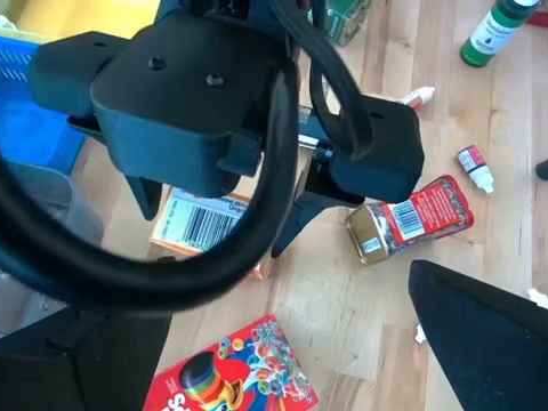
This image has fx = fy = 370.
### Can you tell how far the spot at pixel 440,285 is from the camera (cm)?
I'd estimate 9.3 centimetres.

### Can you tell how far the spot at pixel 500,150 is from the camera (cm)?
I'd estimate 39.0 centimetres.

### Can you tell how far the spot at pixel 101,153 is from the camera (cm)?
I'd estimate 35.7 centimetres.

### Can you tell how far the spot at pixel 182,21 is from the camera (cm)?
I'd estimate 12.9 centimetres.

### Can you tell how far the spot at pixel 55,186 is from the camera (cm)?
I'd estimate 30.1 centimetres.

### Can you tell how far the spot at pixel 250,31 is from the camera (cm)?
I'd estimate 13.2 centimetres.

